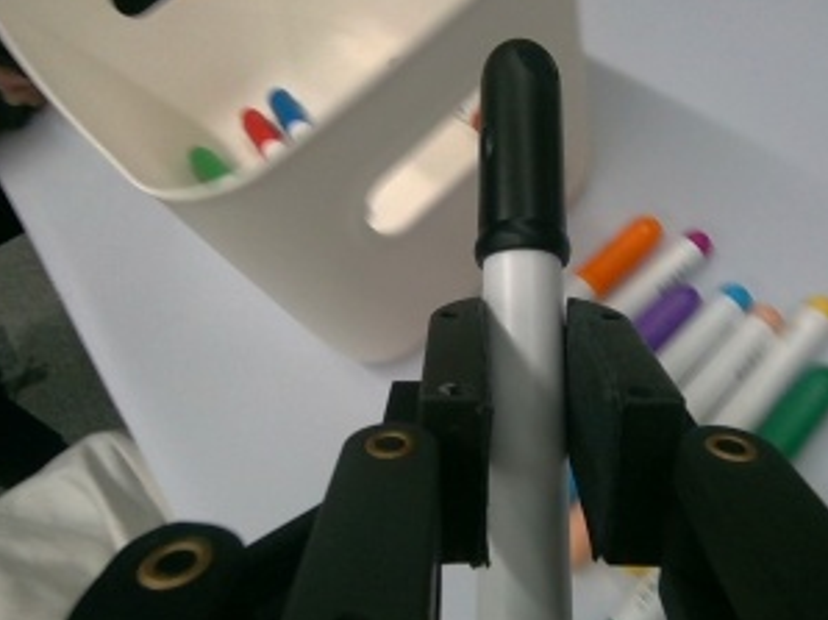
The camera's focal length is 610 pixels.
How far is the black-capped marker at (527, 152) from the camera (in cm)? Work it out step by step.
True size ≈ 1.5 cm
Opposite edges: (479, 152), (562, 152)
Apparent size = 562 − 479 = 83 px
Distance = focal length × true size ÷ apparent size = 610 × 1.5 ÷ 83 = 11.0 cm
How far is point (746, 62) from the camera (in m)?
0.333
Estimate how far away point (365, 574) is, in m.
0.050
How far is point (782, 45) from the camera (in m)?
0.332
